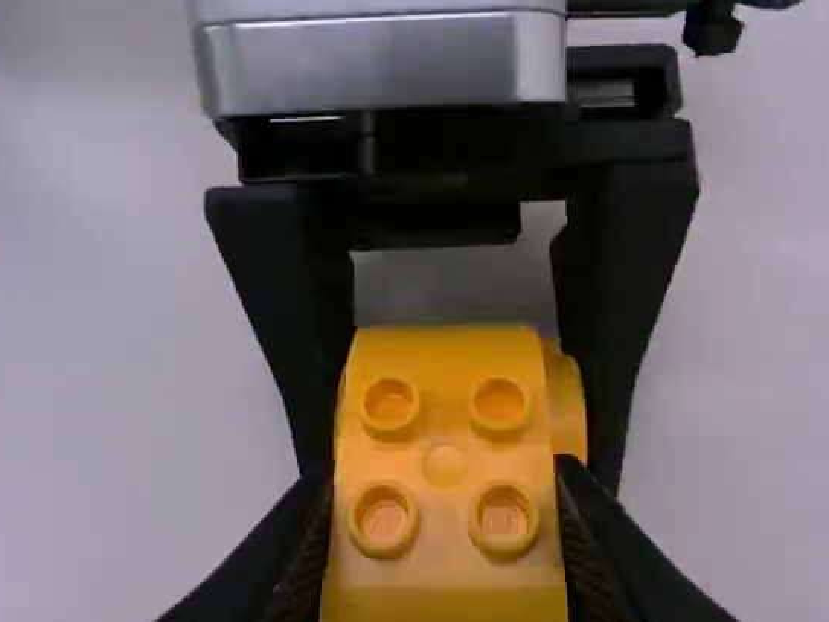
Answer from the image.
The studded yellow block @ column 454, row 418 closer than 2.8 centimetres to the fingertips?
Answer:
Yep.
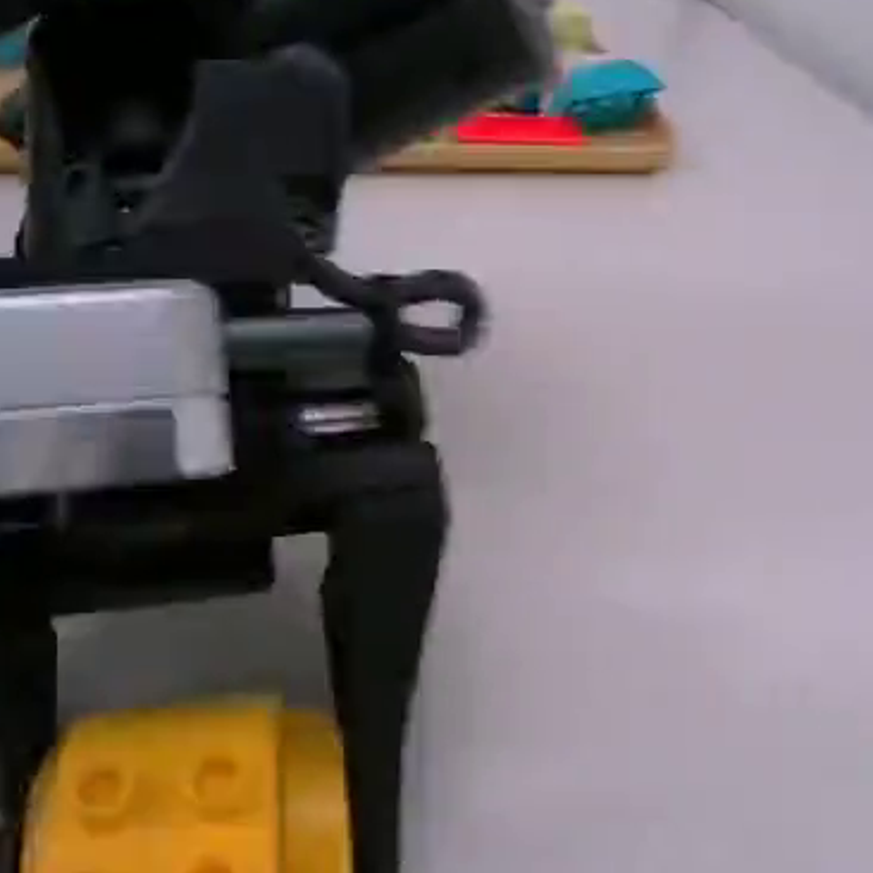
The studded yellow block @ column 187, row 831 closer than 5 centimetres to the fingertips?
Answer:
Nope.
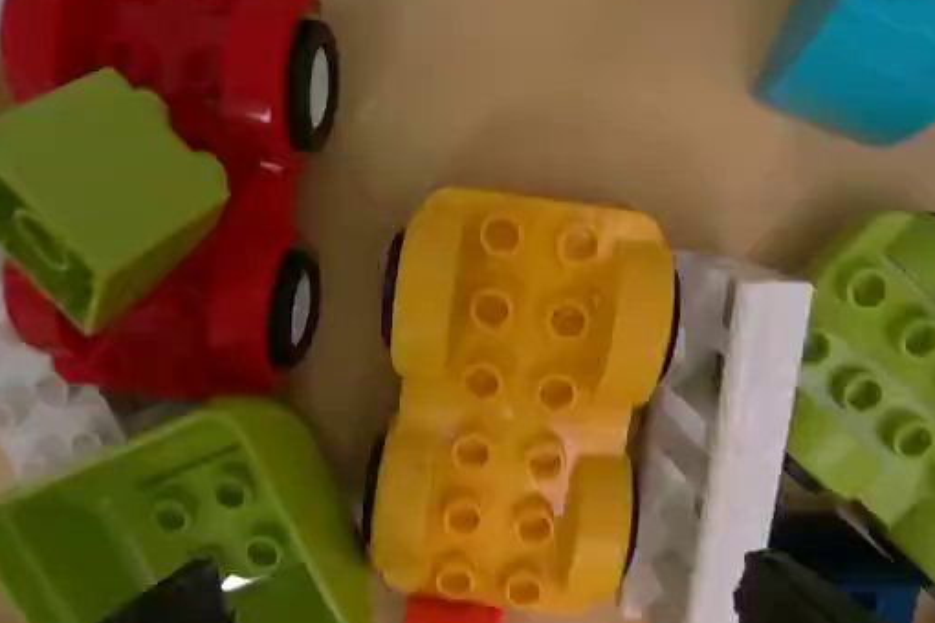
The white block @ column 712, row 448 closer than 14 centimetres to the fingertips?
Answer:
Yep.
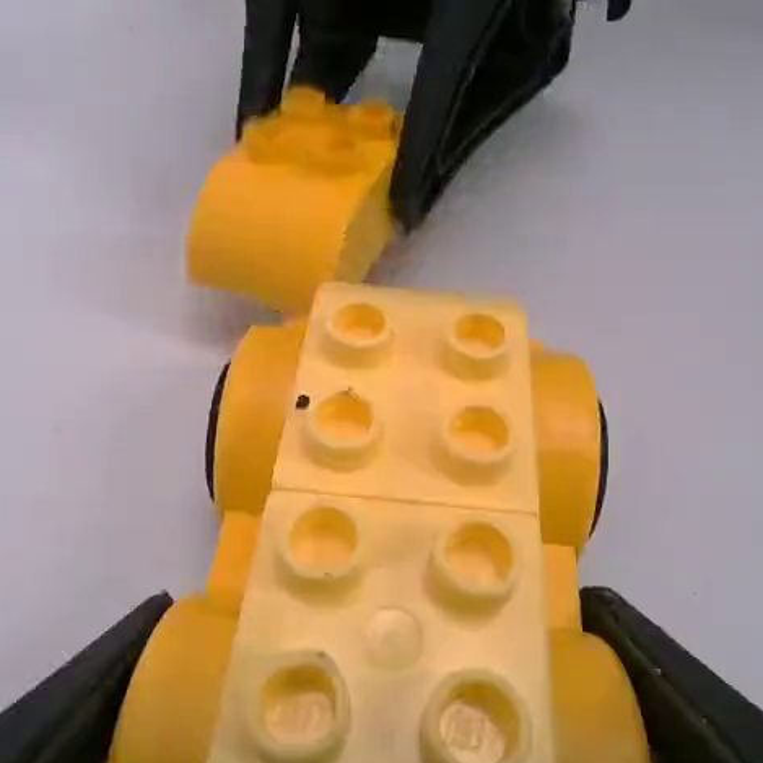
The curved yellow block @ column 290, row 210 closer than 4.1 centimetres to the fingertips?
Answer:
Nope.
